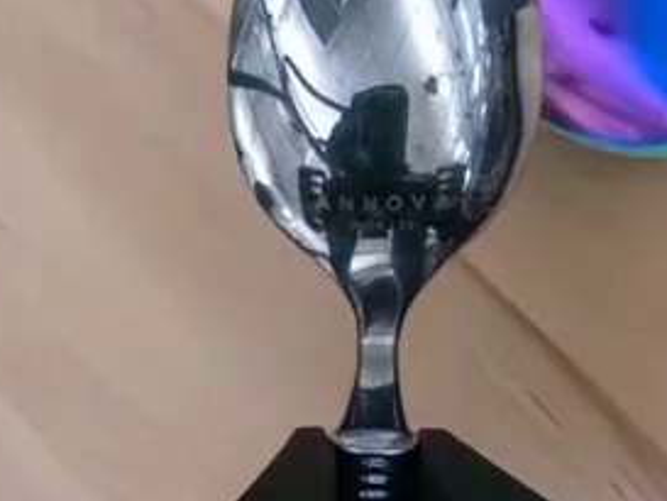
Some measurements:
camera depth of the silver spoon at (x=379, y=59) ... 86 millimetres
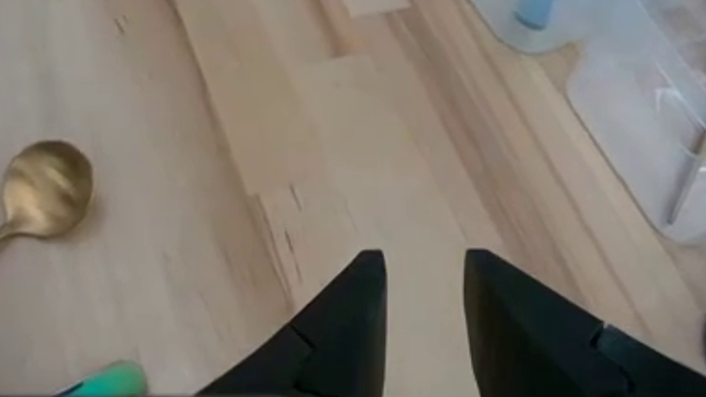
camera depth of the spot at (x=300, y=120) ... 306 millimetres
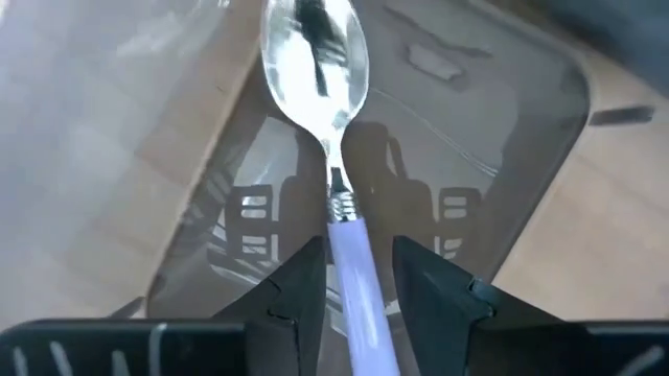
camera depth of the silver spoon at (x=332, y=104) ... 111 millimetres
